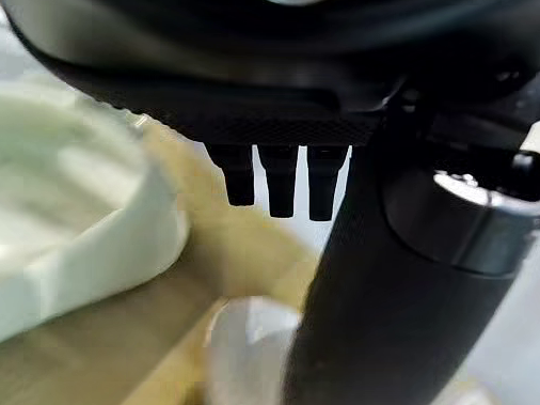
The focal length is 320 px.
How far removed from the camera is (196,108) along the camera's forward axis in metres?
0.064

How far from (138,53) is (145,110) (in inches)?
0.57

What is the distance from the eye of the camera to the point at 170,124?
77 millimetres

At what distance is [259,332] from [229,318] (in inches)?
0.66

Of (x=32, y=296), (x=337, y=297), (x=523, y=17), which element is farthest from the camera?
(x=32, y=296)

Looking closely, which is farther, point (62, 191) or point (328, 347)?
point (62, 191)

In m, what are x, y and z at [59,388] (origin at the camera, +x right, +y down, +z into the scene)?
(-0.068, 0.061, 0.115)

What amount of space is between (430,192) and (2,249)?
0.355 feet

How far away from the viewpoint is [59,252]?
0.350 ft

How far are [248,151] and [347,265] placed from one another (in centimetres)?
7.0

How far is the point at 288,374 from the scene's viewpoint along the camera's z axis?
85mm

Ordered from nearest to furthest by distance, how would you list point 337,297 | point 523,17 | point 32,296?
point 523,17 → point 337,297 → point 32,296

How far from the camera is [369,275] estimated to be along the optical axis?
58 mm

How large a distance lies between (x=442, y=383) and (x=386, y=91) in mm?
61

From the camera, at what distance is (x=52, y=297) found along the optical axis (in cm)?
11.2

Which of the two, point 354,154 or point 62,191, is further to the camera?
point 62,191

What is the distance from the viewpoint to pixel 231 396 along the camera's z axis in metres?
0.121

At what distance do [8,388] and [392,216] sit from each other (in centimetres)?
12.9

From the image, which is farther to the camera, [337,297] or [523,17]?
[337,297]

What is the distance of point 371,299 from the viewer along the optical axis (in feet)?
0.194

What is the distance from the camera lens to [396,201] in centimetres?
5.1

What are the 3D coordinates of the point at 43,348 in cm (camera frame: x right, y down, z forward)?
(-7.6, 5.0, 12.0)

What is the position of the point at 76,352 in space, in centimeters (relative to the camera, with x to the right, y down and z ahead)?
(-6.7, 5.3, 12.4)
